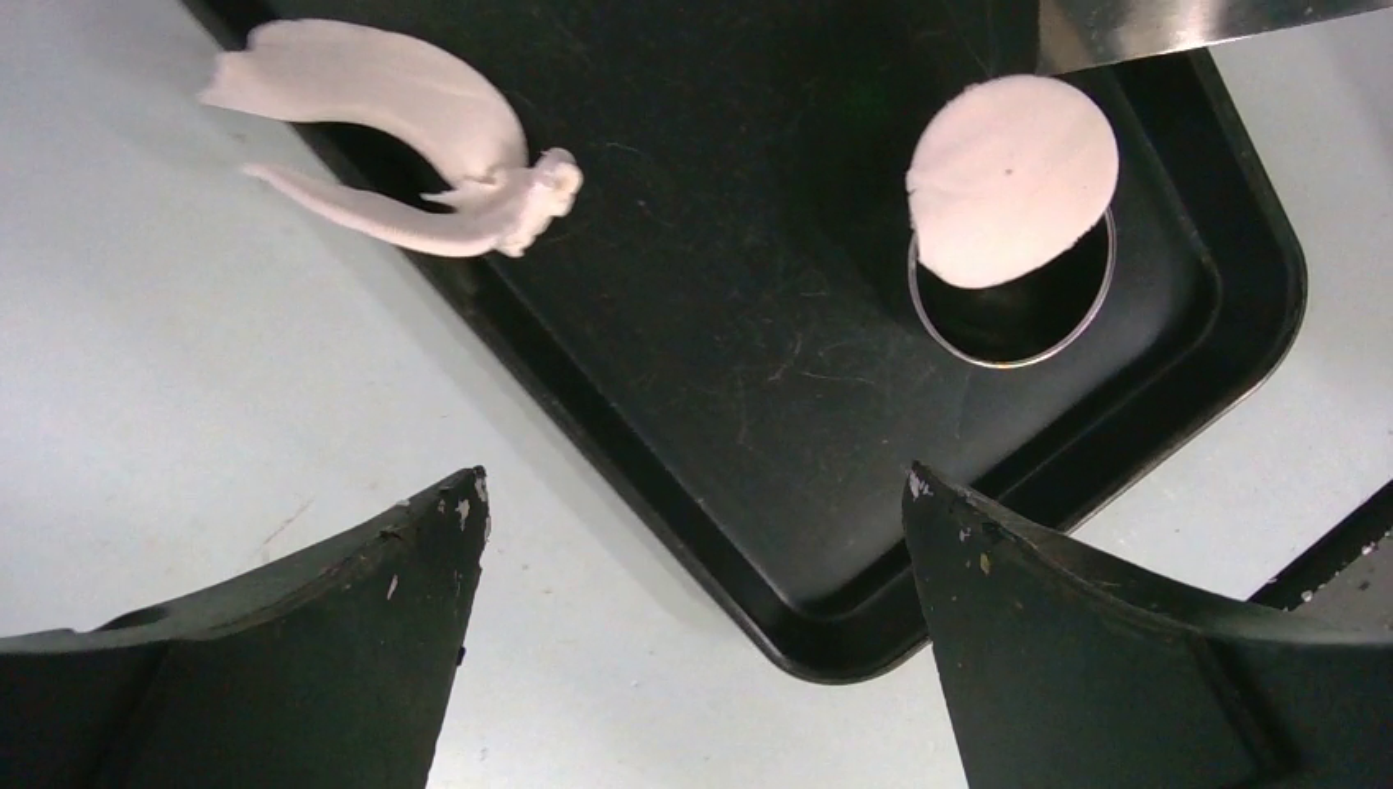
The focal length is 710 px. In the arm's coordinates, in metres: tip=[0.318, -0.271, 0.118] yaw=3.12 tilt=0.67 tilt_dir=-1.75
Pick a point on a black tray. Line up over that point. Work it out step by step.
Black tray: pixel (694, 321)
Spot straight below the gripper: (658, 385)
Offset right in the picture ≈ 0.013 m
Offset up in the picture ≈ 0.023 m
Picture right, in the arm's axes = (cos(yaw), sin(yaw)) = (cos(3.12), sin(3.12)) = (-1.000, 0.022)
Picture up, in the arm's axes = (-sin(yaw), cos(yaw)) = (-0.022, -1.000)
Move = offset right × picture right + offset up × picture up = 0.013 × (-1.000, 0.022) + 0.023 × (-0.022, -1.000) = (-0.014, -0.023) m
Target = tip + move = (0.318, -0.271) + (-0.014, -0.023) = (0.304, -0.294) m
Length of the move = √((-0.014)² + (-0.023)²) = 0.027 m
Lined up before the move (within 0.02 m)? 0.027 ≥ 0.02, so no
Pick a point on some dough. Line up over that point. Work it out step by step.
Dough: pixel (1012, 171)
Spot straight below the gripper: (658, 385)
Offset right in the picture ≈ 0.103 m
Offset up in the picture ≈ 0.071 m
Picture right, in the arm's axes = (cos(yaw), sin(yaw)) = (cos(3.12), sin(3.12)) = (-1.000, 0.022)
Picture up, in the arm's axes = (-sin(yaw), cos(yaw)) = (-0.022, -1.000)
Move = offset right × picture right + offset up × picture up = 0.103 × (-1.000, 0.022) + 0.071 × (-0.022, -1.000) = (-0.105, -0.069) m
Target = tip + move = (0.318, -0.271) + (-0.105, -0.069) = (0.213, -0.340) m
Length of the move = √((-0.105)² + (-0.069)²) = 0.126 m
Lined up before the move (within 0.02 m)? 0.126 ≥ 0.02, so no
